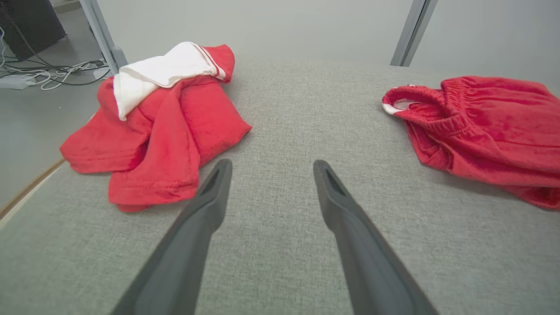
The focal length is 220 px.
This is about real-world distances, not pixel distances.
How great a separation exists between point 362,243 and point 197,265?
51mm

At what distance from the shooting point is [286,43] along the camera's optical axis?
26.08 inches

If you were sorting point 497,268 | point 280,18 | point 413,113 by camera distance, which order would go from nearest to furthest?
1. point 497,268
2. point 413,113
3. point 280,18

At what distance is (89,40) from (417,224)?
2.00 meters

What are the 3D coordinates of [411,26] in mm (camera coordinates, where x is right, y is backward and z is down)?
(366, -582, -348)

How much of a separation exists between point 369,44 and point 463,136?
56.2 centimetres

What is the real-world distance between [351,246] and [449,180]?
0.17 m

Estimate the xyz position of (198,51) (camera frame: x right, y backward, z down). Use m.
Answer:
(-0.090, -0.238, -0.112)

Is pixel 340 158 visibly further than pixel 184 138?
Yes

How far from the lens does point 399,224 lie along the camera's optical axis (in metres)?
0.15

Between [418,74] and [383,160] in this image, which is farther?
[418,74]

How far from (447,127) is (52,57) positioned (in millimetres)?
1924

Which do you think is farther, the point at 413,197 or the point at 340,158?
the point at 340,158

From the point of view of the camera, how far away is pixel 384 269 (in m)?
0.06

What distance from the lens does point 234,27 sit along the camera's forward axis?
65.4cm

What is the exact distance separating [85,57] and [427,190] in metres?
1.72

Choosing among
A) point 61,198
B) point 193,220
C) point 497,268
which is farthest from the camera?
point 61,198

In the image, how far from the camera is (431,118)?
208 millimetres

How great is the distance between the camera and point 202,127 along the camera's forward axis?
19.1 cm

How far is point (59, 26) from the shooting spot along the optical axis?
4.289 ft

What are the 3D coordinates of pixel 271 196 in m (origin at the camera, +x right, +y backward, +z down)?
(-0.006, -0.171, 0.036)

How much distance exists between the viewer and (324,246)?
0.480 ft

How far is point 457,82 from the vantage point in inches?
8.80
